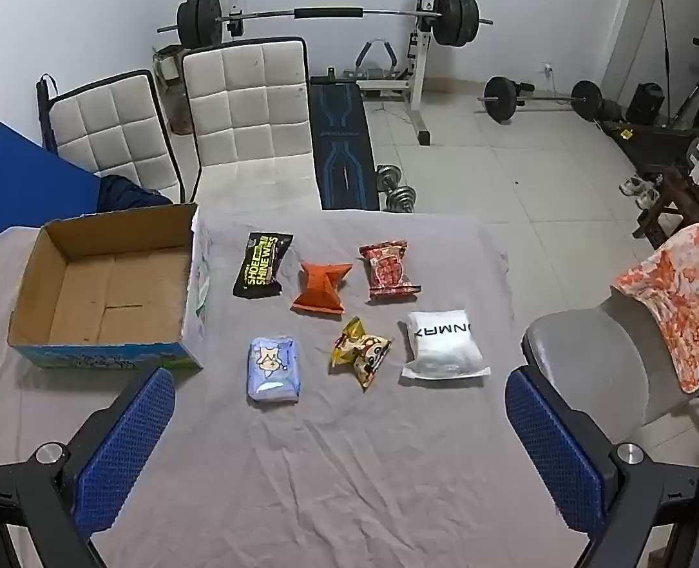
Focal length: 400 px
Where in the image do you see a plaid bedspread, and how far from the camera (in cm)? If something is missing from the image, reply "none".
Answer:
none
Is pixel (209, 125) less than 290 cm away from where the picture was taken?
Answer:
Yes
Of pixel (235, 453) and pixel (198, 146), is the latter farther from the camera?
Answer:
Yes
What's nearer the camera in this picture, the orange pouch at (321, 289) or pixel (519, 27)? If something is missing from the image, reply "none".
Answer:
orange pouch at (321, 289)
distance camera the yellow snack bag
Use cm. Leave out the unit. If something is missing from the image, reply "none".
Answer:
57.0
